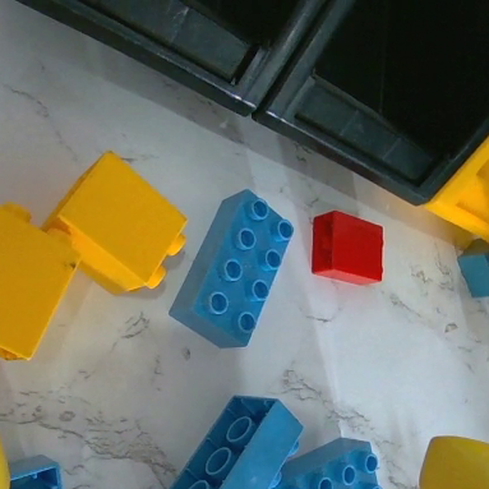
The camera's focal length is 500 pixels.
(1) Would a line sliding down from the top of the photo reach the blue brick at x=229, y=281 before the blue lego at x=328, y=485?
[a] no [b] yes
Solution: [b] yes
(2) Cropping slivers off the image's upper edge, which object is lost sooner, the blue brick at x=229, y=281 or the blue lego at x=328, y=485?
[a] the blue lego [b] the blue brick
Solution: [b] the blue brick
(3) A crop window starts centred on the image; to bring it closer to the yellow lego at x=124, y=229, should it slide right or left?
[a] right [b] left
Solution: [b] left
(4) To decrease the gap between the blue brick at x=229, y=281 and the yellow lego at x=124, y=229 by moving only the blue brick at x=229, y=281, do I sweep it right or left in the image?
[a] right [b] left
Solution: [b] left
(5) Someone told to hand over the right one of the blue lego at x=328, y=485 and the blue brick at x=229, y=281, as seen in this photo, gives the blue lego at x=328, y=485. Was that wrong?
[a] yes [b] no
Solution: [b] no
